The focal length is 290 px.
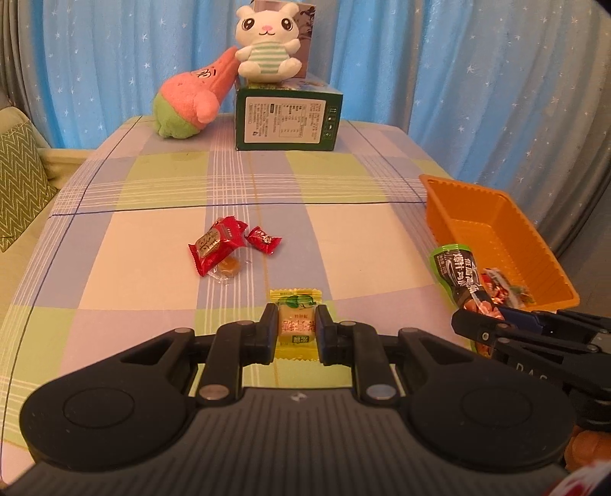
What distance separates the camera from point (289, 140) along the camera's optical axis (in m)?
0.54

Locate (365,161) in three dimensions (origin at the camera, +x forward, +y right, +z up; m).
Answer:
(0.565, 0.140, 0.166)

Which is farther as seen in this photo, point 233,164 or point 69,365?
point 233,164

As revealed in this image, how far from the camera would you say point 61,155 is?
0.83m

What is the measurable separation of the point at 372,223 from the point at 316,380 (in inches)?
10.06

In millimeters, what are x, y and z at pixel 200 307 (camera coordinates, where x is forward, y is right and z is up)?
(281, -102, -69)

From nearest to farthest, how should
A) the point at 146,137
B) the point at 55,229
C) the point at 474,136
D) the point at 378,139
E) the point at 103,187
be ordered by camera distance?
the point at 55,229 → the point at 103,187 → the point at 146,137 → the point at 378,139 → the point at 474,136

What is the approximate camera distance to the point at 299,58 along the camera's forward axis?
0.54 meters

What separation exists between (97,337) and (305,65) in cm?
63.6

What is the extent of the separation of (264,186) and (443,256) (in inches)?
12.08

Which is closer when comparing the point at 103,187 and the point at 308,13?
the point at 103,187

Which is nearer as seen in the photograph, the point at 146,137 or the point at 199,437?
the point at 199,437

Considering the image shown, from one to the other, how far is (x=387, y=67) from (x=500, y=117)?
44.4cm

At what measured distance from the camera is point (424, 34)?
616mm

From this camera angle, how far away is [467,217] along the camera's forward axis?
453 millimetres

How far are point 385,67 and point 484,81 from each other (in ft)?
1.07

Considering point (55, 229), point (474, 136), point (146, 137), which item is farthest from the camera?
point (474, 136)

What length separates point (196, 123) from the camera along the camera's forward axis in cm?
52.2

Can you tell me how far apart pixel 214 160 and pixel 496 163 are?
0.99 meters

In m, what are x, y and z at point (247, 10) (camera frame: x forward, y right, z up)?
(0.428, -0.101, 0.464)

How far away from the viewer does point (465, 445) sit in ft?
0.12

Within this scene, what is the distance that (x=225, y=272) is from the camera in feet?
1.01

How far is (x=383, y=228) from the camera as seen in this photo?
41.2cm
